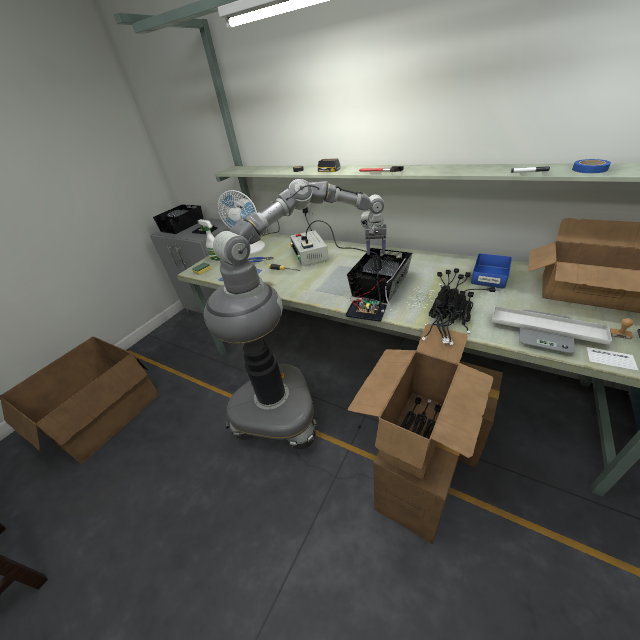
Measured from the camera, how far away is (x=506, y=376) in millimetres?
1975

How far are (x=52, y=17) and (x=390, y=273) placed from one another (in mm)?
2494

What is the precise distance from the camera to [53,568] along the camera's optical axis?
4.674 feet

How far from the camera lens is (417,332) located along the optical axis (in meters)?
1.306

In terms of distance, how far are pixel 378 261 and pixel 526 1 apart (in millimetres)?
1078

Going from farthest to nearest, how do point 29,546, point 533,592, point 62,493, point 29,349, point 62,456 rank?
point 29,349 > point 62,456 > point 62,493 > point 29,546 > point 533,592

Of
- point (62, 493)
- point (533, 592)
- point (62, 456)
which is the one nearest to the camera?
point (533, 592)

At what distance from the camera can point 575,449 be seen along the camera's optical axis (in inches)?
61.89

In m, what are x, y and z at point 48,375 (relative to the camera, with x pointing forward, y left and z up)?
(1.963, 1.709, -0.349)

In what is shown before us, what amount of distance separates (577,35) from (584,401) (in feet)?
5.669

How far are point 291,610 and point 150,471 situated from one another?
103.1 cm

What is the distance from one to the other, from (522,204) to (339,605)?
1933 mm

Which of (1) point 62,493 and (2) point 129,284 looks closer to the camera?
(1) point 62,493

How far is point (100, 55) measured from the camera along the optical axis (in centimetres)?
207.6

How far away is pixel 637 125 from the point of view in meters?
1.199

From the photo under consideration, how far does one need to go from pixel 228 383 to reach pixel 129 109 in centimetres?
213.8

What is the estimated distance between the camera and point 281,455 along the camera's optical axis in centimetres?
173.0

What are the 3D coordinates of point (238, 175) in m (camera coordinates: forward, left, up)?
(1.926, 0.503, 0.892)

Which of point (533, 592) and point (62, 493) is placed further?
point (62, 493)

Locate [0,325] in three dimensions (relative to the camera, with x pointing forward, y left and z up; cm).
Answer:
(192.9, 197.6, -3.4)

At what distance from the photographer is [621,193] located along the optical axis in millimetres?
1332

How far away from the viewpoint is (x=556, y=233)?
1528 mm

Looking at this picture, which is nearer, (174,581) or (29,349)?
(174,581)
